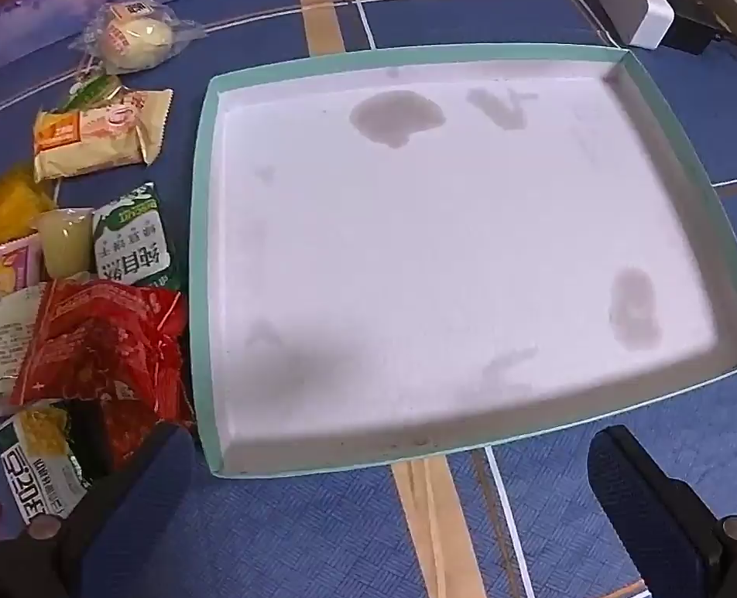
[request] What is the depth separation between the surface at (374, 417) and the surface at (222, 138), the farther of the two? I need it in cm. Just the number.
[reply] 5.7
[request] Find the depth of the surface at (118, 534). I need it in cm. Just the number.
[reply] 6.9
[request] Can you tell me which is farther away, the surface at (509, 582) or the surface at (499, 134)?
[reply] surface at (499, 134)
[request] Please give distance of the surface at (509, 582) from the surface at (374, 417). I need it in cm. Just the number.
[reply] 10.4
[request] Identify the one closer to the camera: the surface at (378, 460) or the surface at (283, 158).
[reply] surface at (378, 460)
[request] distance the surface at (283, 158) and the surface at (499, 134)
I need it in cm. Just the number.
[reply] 13.4
